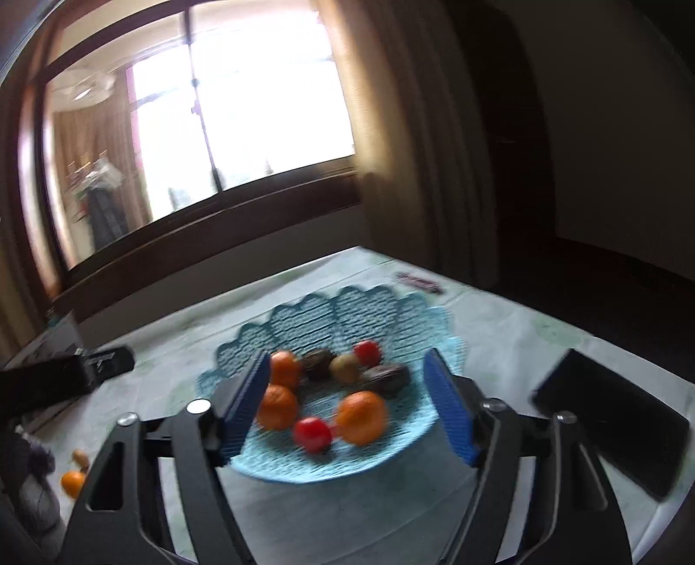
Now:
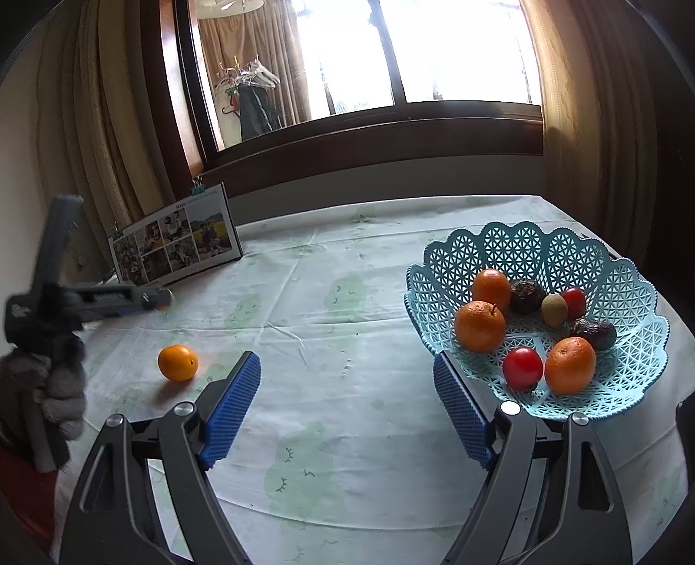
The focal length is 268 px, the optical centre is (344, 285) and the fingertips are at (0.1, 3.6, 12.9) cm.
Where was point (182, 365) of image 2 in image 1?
[79, 488]
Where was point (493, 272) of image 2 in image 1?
[280, 354]
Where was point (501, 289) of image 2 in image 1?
[285, 369]
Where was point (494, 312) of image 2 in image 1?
[280, 393]
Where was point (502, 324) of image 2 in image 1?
[289, 401]
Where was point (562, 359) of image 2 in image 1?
[341, 418]
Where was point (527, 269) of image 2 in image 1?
[321, 337]
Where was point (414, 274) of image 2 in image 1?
[204, 380]
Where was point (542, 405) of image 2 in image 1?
[339, 461]
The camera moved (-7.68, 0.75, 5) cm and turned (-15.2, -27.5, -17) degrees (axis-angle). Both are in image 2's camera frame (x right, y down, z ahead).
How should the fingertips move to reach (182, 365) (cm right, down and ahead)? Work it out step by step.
Match in image 1: (79, 488)
Lens distortion: too large to triangulate
Depth by eye ≈ 20.8 cm
Right of the camera ≈ -15.0 cm
Down from the camera ≈ 7.5 cm
Offset = (right, down, depth) − fingertips = (-15.0, 7.5, 20.8) − (0.1, 3.6, 12.9) = (-15.1, 3.9, 7.9) cm
Between the fingers? no
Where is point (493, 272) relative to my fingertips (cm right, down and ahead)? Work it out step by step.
Match in image 1: (280, 354)
Lens distortion: too large to triangulate
Depth by eye ≈ 19.9 cm
Right of the camera ≈ 12.4 cm
Down from the camera ≈ -1.1 cm
Offset = (right, down, depth) − fingertips = (12.4, -1.1, 19.9) − (0.1, 3.6, 12.9) = (12.3, -4.7, 7.0) cm
Between the fingers? no
